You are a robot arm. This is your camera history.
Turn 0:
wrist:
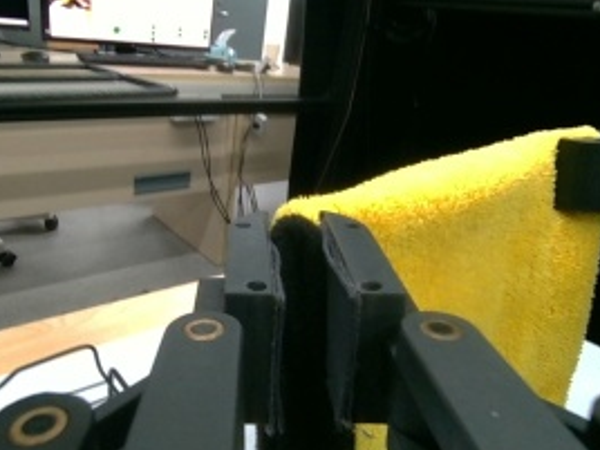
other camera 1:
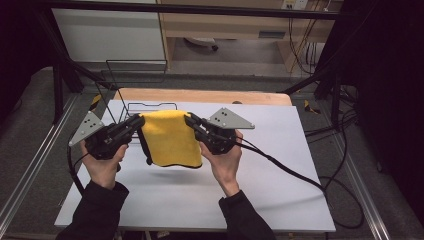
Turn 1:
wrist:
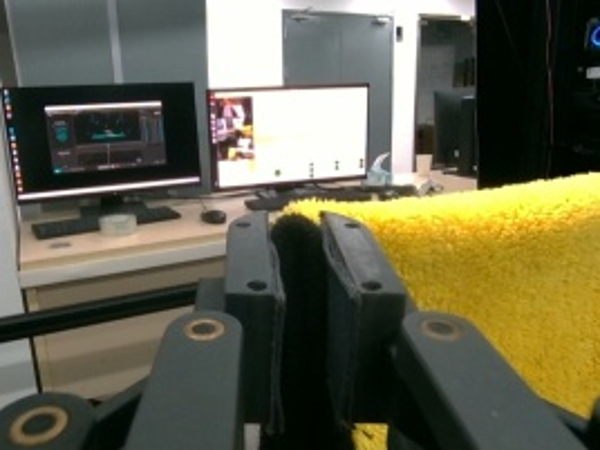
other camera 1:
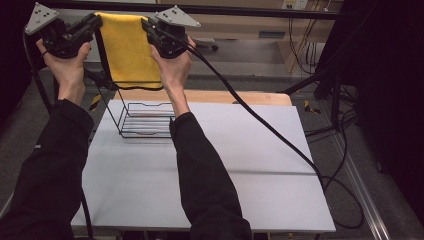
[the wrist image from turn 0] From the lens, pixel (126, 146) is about 1.46 meters away.
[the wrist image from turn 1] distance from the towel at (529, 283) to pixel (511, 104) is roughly 1.40 meters
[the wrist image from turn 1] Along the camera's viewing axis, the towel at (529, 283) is 0.13 meters out.
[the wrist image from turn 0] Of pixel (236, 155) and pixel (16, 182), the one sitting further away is pixel (236, 155).
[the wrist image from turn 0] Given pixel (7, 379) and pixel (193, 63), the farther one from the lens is pixel (193, 63).
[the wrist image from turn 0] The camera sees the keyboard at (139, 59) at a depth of 1.60 meters.
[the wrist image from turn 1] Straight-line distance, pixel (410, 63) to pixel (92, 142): 4.70 meters.
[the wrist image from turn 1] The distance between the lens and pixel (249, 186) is 1.74 meters.
